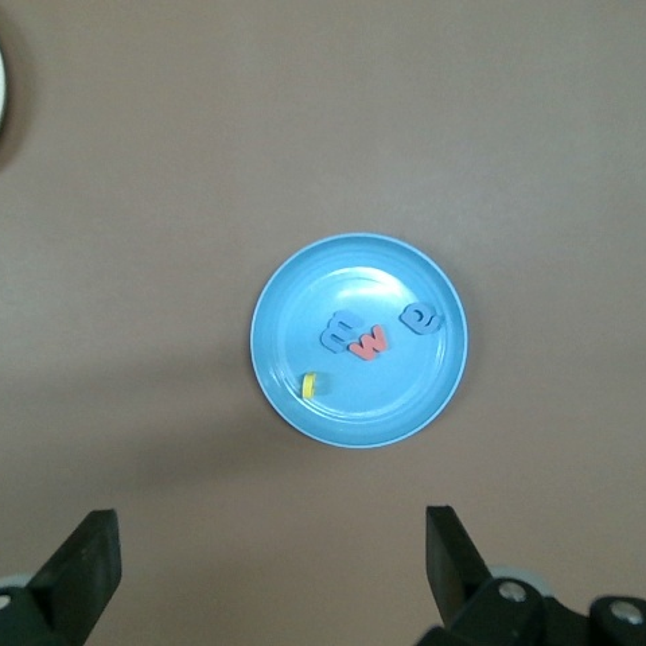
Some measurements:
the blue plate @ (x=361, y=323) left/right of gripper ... right
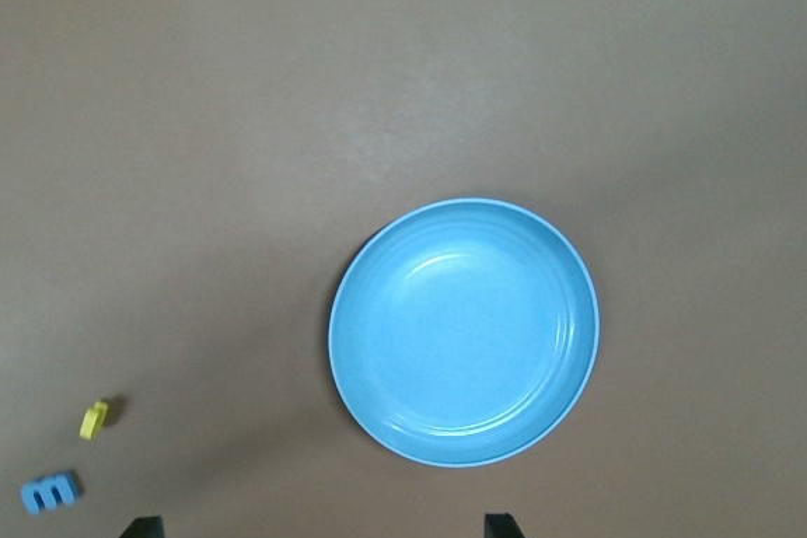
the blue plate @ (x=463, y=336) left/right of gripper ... right
